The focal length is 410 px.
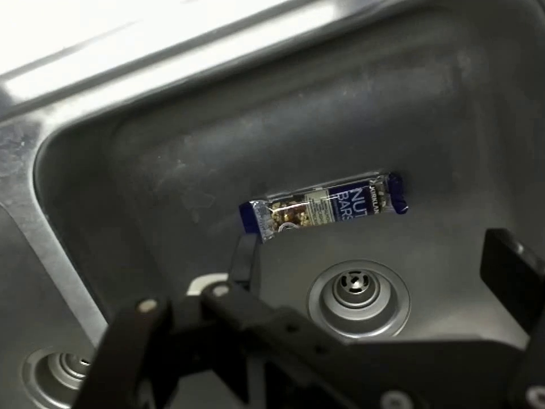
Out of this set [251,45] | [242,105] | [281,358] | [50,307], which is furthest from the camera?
[50,307]

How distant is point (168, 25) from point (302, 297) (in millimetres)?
317

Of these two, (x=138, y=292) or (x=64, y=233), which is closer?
(x=64, y=233)

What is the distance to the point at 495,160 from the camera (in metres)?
0.376

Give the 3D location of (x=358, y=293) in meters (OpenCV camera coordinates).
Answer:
(0.101, 0.105, 0.485)

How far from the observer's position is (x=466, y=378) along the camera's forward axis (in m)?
0.081

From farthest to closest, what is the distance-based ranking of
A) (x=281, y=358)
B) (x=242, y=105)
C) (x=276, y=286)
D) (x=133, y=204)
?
(x=276, y=286) > (x=133, y=204) > (x=242, y=105) > (x=281, y=358)

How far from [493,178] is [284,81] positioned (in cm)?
21.8

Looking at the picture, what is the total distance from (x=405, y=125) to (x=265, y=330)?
331mm

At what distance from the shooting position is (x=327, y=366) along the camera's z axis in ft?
0.260

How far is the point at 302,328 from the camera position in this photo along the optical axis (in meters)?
0.092

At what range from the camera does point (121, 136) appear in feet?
1.272

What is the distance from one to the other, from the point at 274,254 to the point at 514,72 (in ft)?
0.906

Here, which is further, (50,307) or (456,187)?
(50,307)

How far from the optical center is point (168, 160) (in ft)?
1.354

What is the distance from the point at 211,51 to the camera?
9.98 inches

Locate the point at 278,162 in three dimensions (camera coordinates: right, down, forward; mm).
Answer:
(6, -41, 406)

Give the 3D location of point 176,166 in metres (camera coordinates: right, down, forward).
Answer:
(-0.095, -0.037, 0.415)

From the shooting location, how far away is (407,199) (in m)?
0.409

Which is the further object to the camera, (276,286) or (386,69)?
(276,286)

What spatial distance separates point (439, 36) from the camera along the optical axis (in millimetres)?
345

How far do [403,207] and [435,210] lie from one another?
41 mm

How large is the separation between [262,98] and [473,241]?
258 mm
